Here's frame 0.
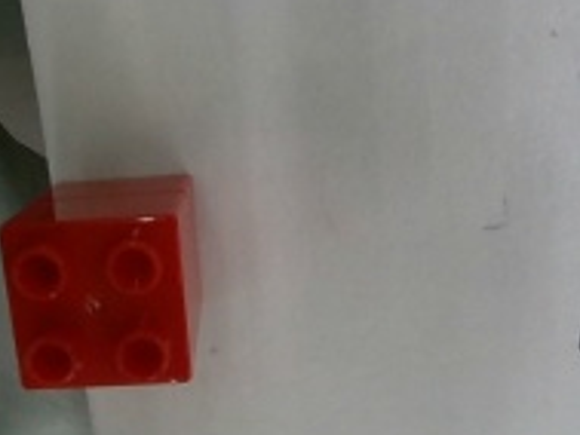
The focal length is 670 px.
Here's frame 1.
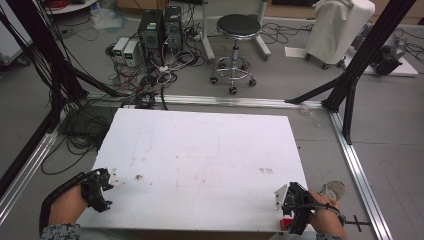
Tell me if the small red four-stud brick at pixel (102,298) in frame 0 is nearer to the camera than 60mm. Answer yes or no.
No.
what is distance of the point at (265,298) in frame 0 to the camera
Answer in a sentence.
The point at (265,298) in frame 0 lies at roughly 161mm from the camera.
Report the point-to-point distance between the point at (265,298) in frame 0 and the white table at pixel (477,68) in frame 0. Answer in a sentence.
A straight line from the point at (265,298) in frame 0 to the white table at pixel (477,68) in frame 0 would be 72mm long.
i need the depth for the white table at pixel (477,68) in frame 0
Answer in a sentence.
The white table at pixel (477,68) in frame 0 is at a depth of 156mm.
